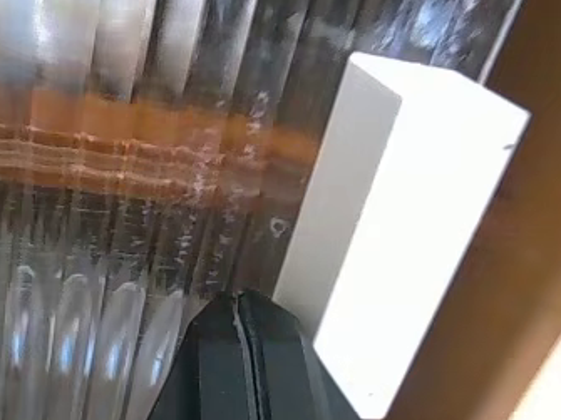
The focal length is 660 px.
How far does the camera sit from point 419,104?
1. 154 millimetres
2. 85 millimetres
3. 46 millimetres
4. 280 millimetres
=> 2. 85 millimetres
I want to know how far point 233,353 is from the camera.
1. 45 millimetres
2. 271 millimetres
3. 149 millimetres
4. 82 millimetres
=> 4. 82 millimetres
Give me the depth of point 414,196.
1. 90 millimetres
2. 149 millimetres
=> 1. 90 millimetres
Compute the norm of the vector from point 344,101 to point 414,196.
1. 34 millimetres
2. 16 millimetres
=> 2. 16 millimetres
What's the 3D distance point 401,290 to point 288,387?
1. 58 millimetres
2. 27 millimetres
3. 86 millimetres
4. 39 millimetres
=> 2. 27 millimetres
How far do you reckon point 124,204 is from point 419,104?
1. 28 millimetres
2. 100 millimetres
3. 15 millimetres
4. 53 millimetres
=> 4. 53 millimetres
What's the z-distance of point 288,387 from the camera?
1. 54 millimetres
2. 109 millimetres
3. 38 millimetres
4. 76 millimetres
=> 4. 76 millimetres
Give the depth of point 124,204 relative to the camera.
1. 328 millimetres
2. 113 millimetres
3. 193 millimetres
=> 2. 113 millimetres
